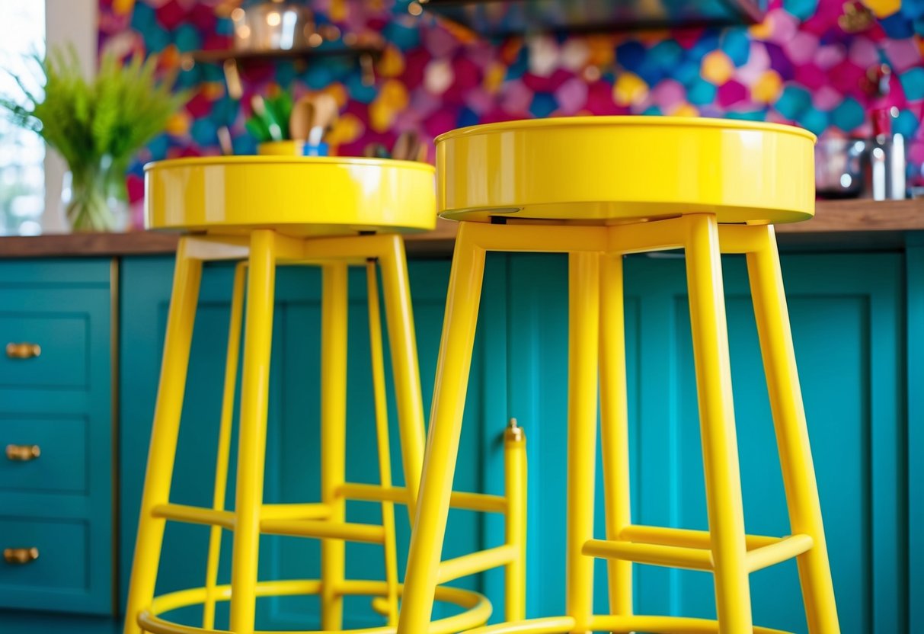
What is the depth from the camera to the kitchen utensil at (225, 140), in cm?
274.6
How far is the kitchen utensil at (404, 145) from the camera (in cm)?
241.0
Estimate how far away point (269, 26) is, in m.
2.98
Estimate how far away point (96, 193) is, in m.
2.58
